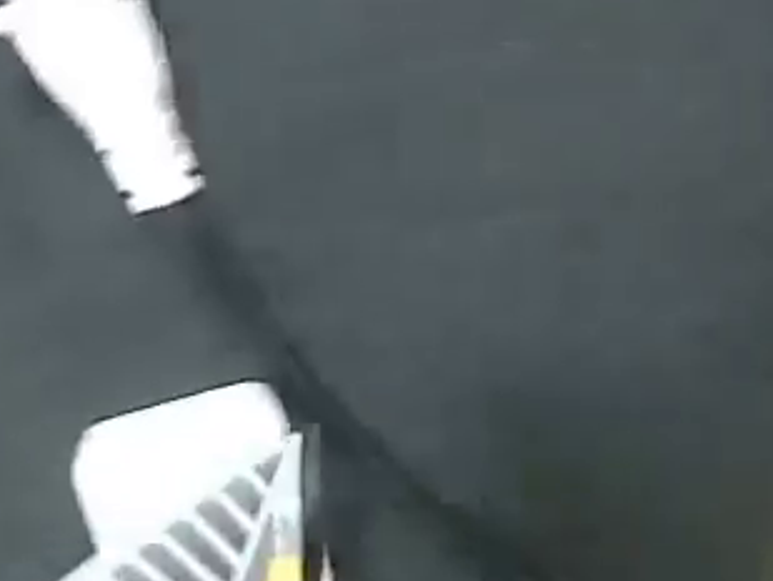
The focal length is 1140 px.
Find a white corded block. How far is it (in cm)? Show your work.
Position in the image: (76, 16)
Opposite edges: (40, 86), (146, 2)
Size in pixels = √((146 − 40)² + (86 − 2)²) = 135 px
Real size ≈ 2.2 cm
Distance from the camera = focal length × real size / size in pixels = 1140 × 2.2 / 135 = 18.6 cm
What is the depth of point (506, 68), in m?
0.194
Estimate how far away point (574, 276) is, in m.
0.197
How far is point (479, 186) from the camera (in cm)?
19.5
